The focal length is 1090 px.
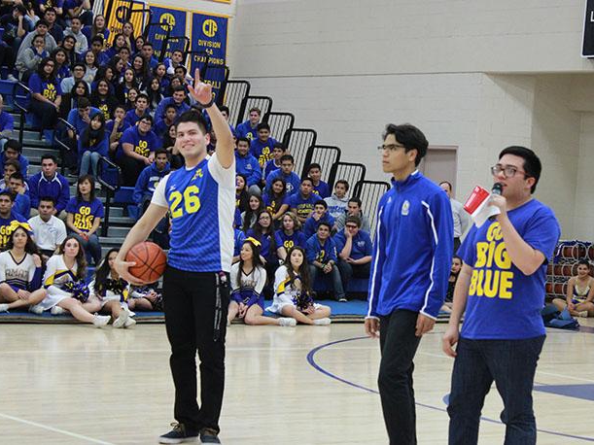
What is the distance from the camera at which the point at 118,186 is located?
15651mm

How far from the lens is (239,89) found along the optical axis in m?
21.1

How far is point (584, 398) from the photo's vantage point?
858cm

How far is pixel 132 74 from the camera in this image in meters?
17.2

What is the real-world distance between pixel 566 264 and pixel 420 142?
13.2m

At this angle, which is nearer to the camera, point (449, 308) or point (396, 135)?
point (396, 135)

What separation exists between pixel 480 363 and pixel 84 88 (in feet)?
40.6

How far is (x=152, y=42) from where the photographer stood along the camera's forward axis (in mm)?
20482

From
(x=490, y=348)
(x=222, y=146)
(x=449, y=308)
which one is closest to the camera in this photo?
(x=490, y=348)

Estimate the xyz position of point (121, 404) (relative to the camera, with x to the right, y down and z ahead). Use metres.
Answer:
(-1.15, 1.19, 7.14)

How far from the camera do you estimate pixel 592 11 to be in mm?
16261

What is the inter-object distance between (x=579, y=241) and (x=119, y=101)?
8.05 meters

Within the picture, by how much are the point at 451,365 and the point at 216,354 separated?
15.8ft

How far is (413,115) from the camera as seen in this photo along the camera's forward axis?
18924 millimetres

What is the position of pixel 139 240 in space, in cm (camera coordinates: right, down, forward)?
(-87, 10, 605)

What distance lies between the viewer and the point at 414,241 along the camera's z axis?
16.7 ft

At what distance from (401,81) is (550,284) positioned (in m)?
4.35

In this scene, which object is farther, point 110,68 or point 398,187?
point 110,68

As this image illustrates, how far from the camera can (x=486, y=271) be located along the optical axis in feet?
15.3

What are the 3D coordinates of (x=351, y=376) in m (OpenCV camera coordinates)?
(0.45, 1.29, 9.13)

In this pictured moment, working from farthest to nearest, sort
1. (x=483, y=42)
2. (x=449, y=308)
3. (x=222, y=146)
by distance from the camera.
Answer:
1. (x=483, y=42)
2. (x=449, y=308)
3. (x=222, y=146)

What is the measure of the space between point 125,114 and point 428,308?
12.2 m

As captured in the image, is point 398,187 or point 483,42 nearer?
point 398,187
